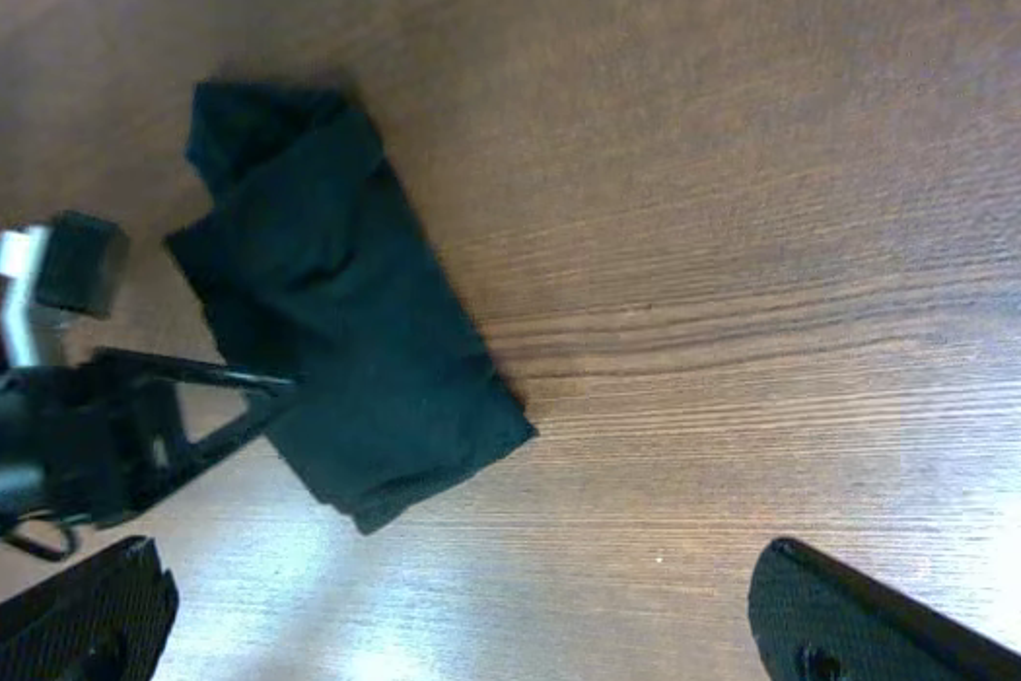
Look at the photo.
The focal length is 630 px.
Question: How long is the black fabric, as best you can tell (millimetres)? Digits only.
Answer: 243

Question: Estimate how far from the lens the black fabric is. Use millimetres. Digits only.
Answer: 317

